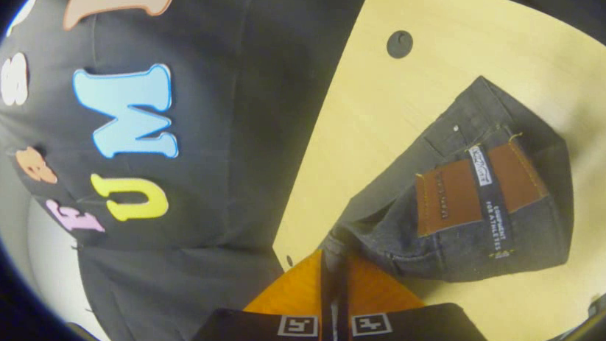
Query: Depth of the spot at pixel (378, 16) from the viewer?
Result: 34 cm
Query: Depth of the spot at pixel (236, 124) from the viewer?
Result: 64 cm
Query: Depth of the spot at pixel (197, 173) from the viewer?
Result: 75 cm
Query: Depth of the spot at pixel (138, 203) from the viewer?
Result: 77 cm
